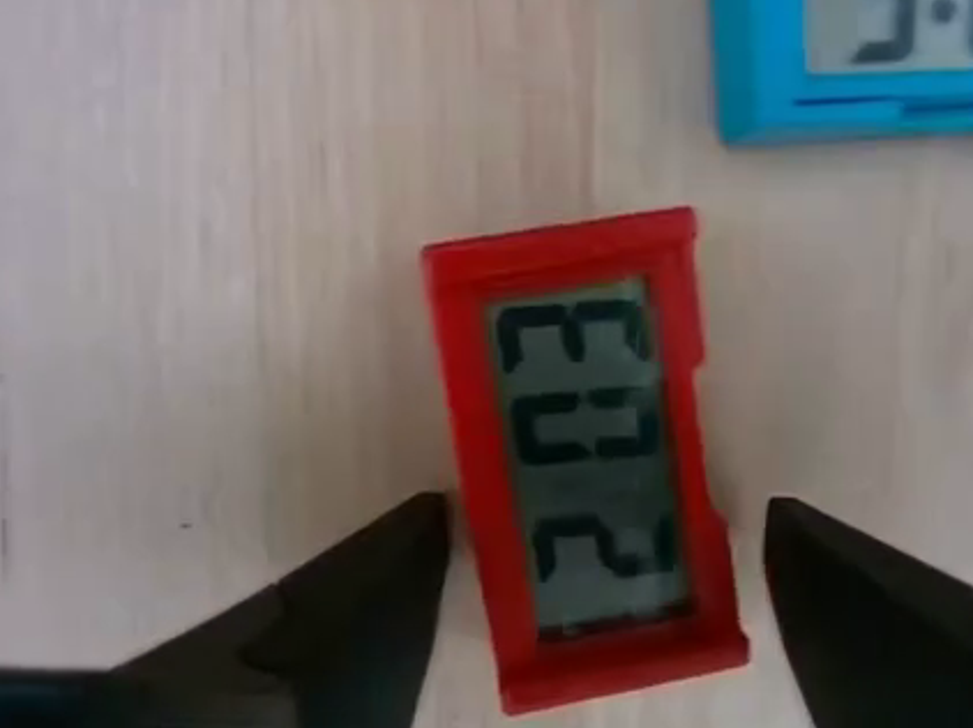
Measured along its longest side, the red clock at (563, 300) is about 62 mm.
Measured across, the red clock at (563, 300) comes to 32 mm.
